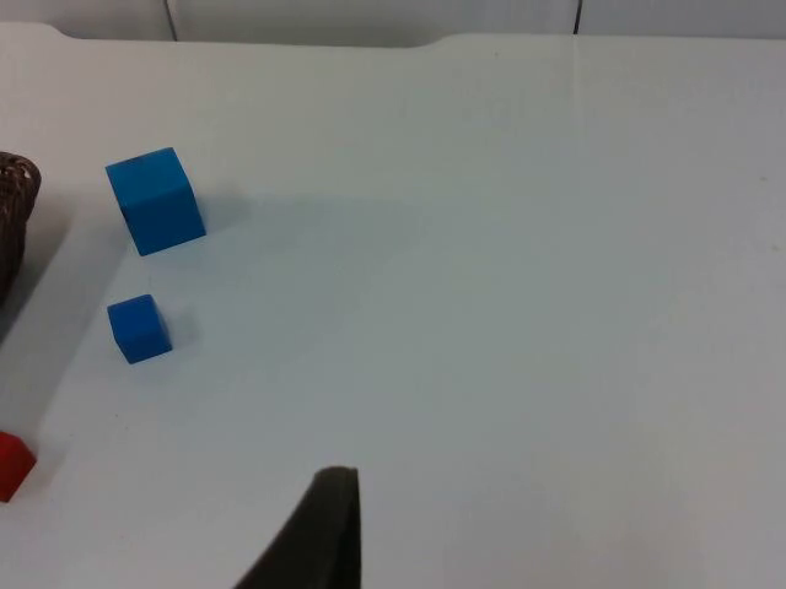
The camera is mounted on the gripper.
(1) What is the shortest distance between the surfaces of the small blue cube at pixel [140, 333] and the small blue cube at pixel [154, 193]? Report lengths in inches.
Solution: 2.5
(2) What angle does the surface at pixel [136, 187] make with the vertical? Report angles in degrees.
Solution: 89
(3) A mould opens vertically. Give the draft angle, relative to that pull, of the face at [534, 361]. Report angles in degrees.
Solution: 90
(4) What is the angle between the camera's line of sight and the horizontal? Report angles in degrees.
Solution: 49
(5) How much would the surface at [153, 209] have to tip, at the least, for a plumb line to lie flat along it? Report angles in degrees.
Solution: 2
